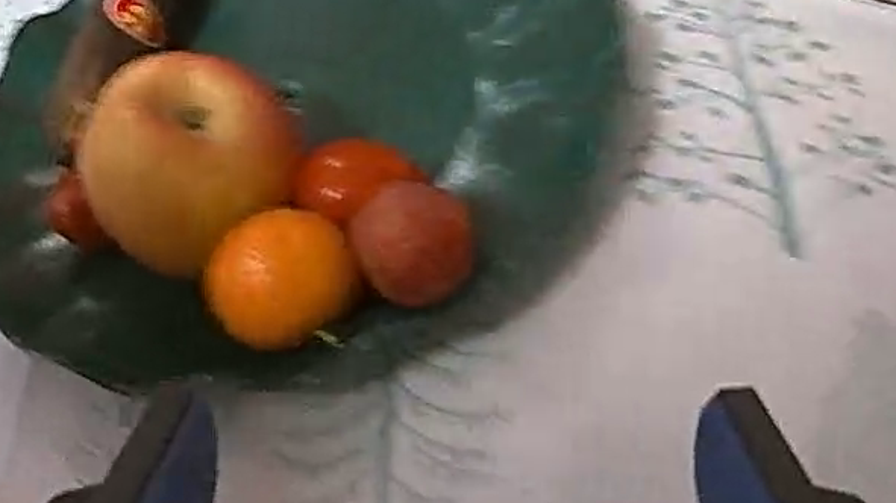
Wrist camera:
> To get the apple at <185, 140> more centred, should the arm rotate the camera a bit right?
No
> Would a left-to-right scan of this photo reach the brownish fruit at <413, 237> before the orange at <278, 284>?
No
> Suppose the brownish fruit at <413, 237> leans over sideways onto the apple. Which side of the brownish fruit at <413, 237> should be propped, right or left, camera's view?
Left
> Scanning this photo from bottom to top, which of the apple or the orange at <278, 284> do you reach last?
The apple
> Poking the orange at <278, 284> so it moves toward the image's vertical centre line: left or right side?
Left
